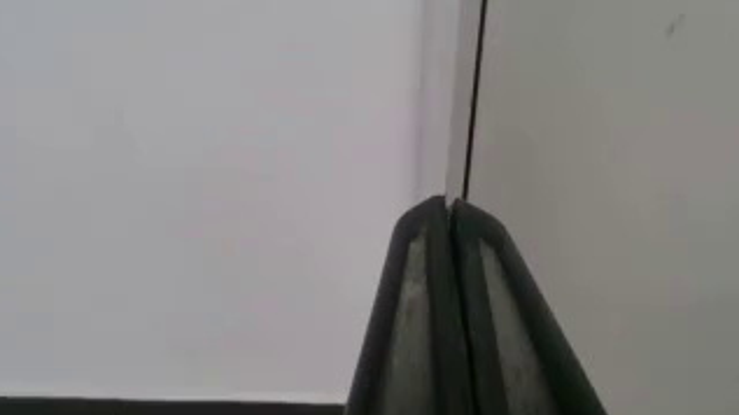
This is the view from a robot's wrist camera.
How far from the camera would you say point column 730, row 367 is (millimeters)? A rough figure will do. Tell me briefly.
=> Maybe 489 mm.
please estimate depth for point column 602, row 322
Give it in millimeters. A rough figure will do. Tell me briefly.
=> Estimated at 462 mm.
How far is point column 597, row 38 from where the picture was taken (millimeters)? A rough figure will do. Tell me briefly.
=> It's about 345 mm away.
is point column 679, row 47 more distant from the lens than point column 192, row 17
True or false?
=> False
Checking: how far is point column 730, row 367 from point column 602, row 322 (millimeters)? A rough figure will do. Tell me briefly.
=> That's roughly 106 mm.
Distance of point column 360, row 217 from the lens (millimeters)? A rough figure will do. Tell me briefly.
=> Point column 360, row 217 sits about 768 mm away.
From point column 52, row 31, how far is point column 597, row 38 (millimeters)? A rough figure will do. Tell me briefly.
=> Close to 497 mm.
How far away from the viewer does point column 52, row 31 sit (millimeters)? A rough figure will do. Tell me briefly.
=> It's roughly 659 mm from the lens.
